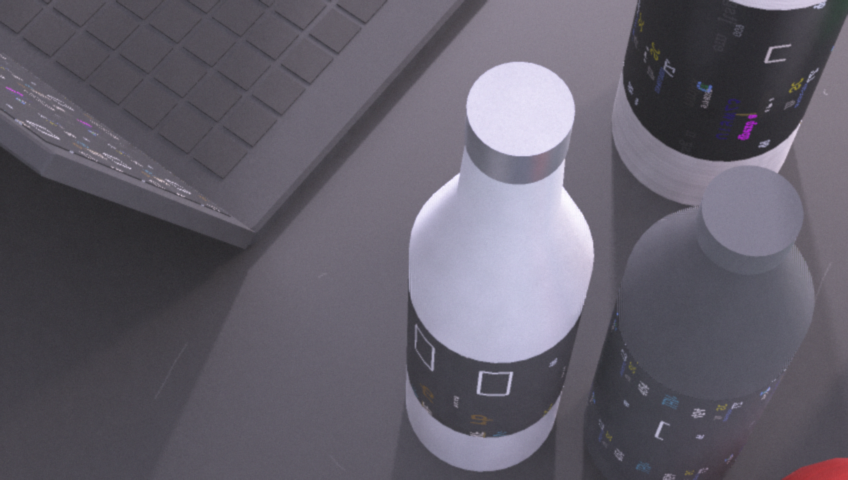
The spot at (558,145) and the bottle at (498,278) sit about 6.9 cm from each other.
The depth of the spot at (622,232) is 72.8 cm.
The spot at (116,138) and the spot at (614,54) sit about 21.9 cm from each other.
